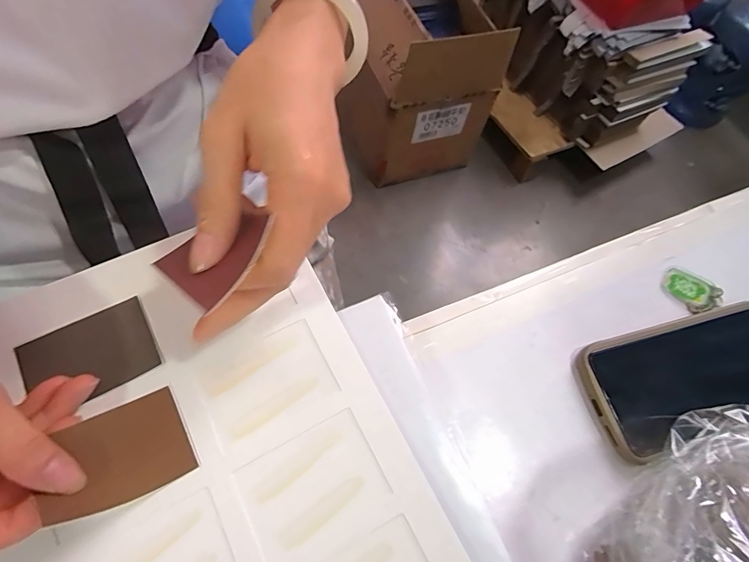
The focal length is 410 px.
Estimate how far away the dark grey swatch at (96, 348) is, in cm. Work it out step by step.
Opposite edges: (24, 386), (152, 332)
Real size: about 7.9 cm
Apparent size = sqrt((152 - 24)^2 + (386 - 332)^2) = 139 px
Depth = focal length * real size / apparent size = 410 * 7.9 / 139 = 23.3 cm
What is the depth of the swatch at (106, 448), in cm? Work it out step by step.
Opposite edges: (35, 495), (187, 433)
Real size: about 8.3 cm
Apparent size = sqrt((187 - 35)^2 + (495 - 433)^2) = 164 px
Depth = focal length * real size / apparent size = 410 * 8.3 / 164 = 20.8 cm
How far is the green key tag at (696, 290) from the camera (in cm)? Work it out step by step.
Opposite edges: (663, 275), (720, 306)
Real size: about 5.2 cm
Apparent size = sqrt((720 - 663)^2 + (306 - 275)^2) = 65 px
Depth = focal length * real size / apparent size = 410 * 5.2 / 65 = 32.8 cm
